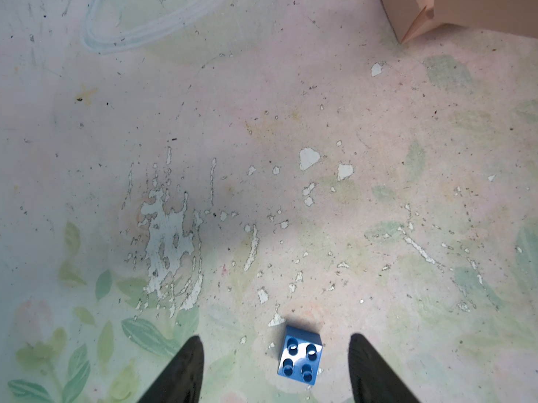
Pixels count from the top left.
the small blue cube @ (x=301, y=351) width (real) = 3.1 cm
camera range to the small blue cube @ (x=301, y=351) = 20.7 cm
